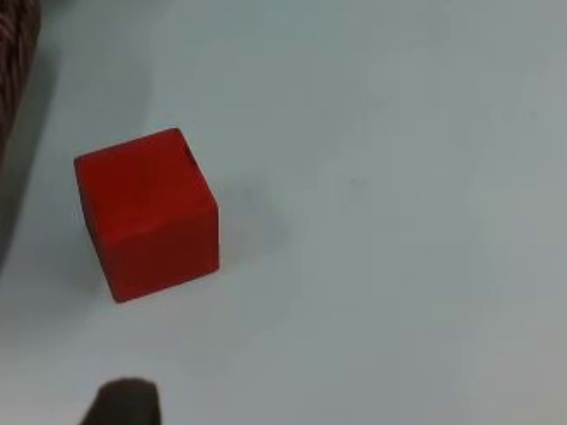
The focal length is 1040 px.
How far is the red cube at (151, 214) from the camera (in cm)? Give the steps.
Actual size ≈ 6.7 cm
Edges: (128, 141), (175, 286)
Apparent size = √((175 − 128)² + (286 − 141)²) = 152 px
Depth = focal length × actual size ÷ apparent size = 1040 × 6.7 ÷ 152 = 45.8 cm
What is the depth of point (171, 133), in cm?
45.6
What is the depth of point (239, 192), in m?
0.495
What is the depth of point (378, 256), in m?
0.468
